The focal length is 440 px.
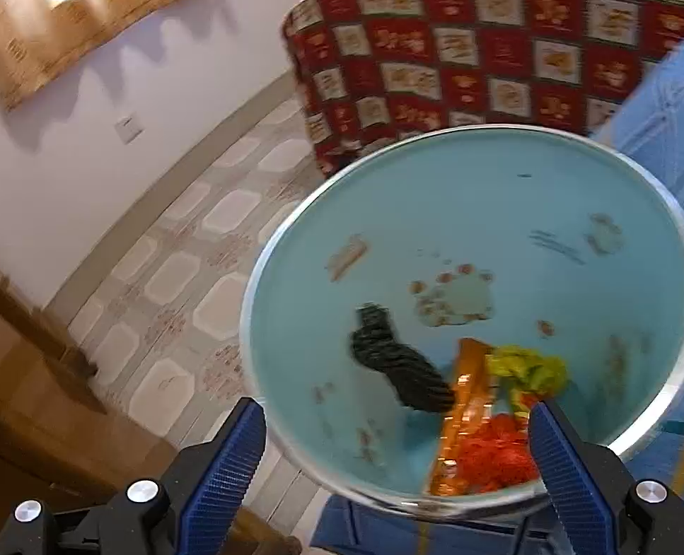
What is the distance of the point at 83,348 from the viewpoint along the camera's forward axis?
1.277m

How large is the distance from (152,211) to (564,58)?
4.920ft

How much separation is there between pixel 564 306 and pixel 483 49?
0.617m

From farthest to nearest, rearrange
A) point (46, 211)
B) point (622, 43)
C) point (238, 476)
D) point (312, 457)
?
point (46, 211) → point (622, 43) → point (312, 457) → point (238, 476)

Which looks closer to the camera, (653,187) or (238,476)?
(238,476)

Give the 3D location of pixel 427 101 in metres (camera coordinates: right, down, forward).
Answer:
(0.180, -0.391, 0.897)

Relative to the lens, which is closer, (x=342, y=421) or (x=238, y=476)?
(x=238, y=476)

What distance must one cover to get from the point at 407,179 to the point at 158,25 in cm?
158.4

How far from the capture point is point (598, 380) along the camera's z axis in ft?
0.942

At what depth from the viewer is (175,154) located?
5.336 feet

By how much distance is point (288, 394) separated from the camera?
214mm

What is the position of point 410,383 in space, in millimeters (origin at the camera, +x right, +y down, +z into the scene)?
(52, 82, 329)

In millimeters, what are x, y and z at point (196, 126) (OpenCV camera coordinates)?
(-611, -622, 1664)

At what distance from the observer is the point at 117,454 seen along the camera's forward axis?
48.7cm

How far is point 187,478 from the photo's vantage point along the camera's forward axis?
78mm

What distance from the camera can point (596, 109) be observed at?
25.83 inches

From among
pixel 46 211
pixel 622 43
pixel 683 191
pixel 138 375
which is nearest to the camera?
pixel 683 191

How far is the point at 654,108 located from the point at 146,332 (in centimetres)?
129.5

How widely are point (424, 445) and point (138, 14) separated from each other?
5.211 feet

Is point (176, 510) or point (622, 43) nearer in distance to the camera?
point (176, 510)

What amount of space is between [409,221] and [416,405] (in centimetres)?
15.8

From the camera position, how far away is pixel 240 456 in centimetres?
9.6

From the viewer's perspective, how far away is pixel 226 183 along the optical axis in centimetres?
159.3
